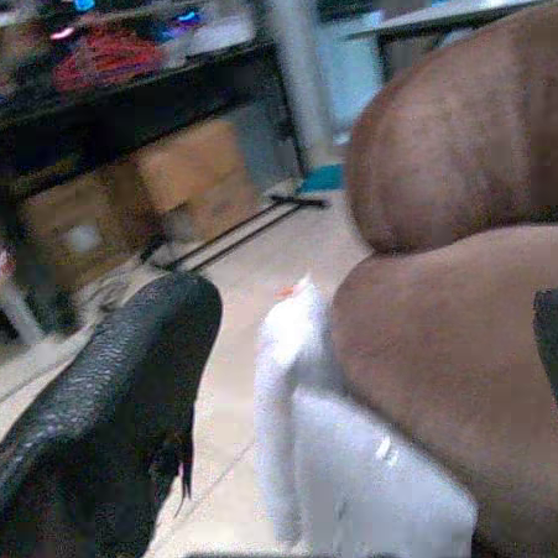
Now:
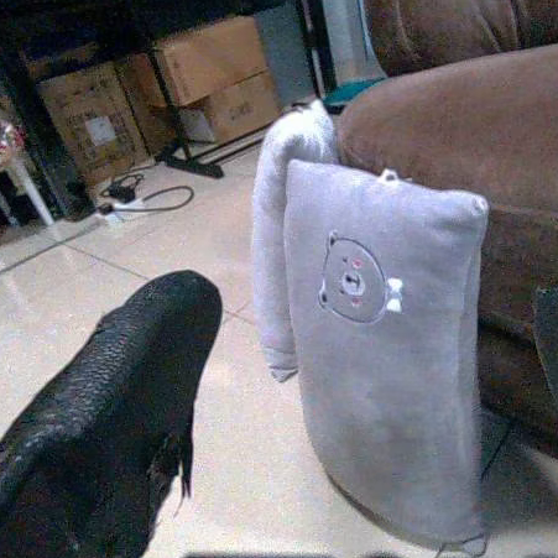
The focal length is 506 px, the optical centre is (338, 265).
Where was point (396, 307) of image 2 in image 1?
out of view
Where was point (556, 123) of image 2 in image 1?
[525, 391]
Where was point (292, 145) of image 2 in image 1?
[293, 365]
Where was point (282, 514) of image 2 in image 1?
out of view
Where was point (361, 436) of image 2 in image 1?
out of view
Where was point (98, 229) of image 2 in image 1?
hidden
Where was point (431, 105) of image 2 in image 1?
[416, 338]
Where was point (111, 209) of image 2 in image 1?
hidden
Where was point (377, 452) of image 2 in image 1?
out of view
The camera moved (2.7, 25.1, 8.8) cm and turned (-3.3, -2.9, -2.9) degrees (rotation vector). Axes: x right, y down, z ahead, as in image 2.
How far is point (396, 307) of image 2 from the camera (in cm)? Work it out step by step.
In image 1: out of view, so can't triangulate
Estimated depth: about 43.6 cm
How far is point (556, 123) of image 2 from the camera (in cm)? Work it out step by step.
In image 1: (525, 391)
Lens distortion: small
Without the rotation = (525, 391) rotated by (3.3, 2.9, 2.9) degrees = (546, 373)
Shift in y = 373 - 123 = 250 px
Pixels from centre = 373 - 265 = 108 px
Depth = (focal length * move down - pixels from centre * move ahead) / shift = (506 * 25.1 - 108 * 8.8) / 250 = (12700.6 - 950.4) / 250 = 11750.2 / 250 = 47.0 cm
